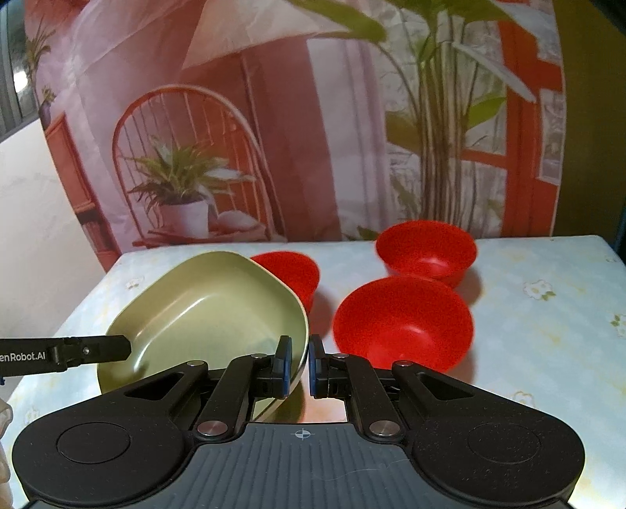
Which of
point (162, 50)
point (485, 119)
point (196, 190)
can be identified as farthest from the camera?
point (196, 190)

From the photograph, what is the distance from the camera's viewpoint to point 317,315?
325mm

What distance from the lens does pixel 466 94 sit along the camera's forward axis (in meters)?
0.306

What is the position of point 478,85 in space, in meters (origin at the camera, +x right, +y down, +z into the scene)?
(0.247, -0.262, 0.289)

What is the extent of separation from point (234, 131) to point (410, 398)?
1.633 ft

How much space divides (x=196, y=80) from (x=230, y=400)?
0.525m

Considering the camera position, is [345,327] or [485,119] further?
[485,119]

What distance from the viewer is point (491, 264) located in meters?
0.330

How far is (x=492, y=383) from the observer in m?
0.205

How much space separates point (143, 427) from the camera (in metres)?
0.051

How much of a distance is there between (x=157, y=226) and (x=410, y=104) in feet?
2.010

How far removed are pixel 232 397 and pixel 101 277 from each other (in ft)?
3.973

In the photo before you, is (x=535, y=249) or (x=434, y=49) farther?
(x=535, y=249)

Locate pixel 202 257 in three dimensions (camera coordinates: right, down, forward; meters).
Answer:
(-0.075, -0.013, 0.212)

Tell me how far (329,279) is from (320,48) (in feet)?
1.098

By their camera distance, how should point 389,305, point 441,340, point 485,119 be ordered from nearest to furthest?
point 441,340 < point 389,305 < point 485,119

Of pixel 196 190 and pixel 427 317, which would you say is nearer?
pixel 427 317

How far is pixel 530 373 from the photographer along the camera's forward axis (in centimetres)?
19.7

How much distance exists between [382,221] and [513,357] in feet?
1.068

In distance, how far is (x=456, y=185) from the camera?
1.309ft

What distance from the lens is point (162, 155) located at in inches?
20.57

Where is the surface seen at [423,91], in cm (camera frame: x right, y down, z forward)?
(17.2, -25.7, 32.7)

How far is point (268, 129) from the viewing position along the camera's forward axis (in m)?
0.438
